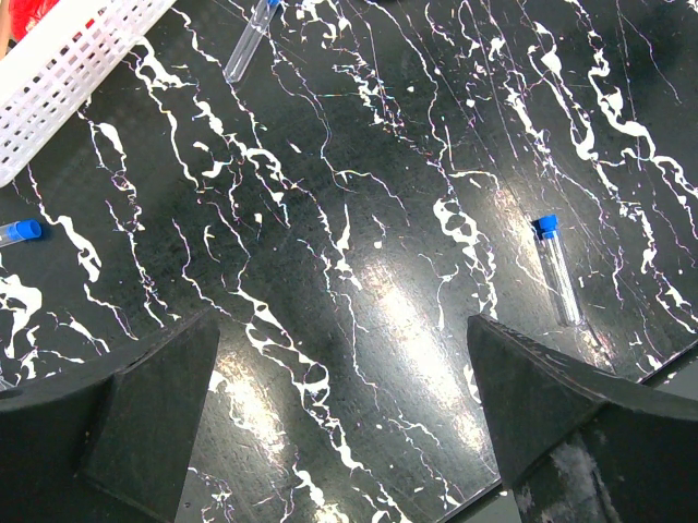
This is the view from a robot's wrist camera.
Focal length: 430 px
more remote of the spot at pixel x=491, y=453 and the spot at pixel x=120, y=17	the spot at pixel x=491, y=453
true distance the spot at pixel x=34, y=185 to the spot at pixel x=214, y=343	25.0 cm
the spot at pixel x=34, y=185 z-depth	29.8 cm
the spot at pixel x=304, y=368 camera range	30.6 cm
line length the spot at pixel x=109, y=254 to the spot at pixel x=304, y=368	16.1 cm
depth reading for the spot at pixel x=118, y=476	8.3 cm
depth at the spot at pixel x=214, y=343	14.4 cm
